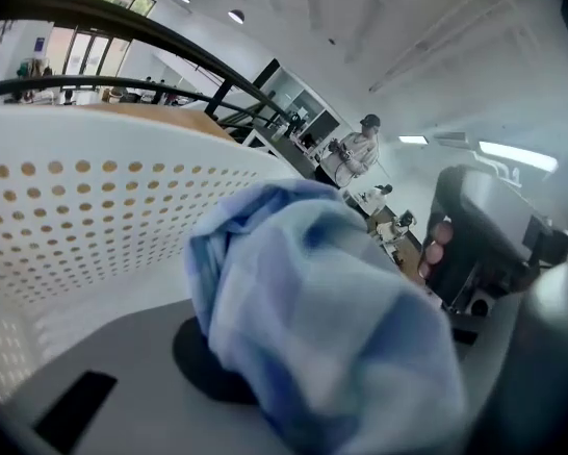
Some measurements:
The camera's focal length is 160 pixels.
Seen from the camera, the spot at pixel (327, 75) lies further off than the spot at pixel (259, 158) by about 10.9 ft.
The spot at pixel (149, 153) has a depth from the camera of 0.2 ft.
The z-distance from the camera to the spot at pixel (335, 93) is 12.4 ft.
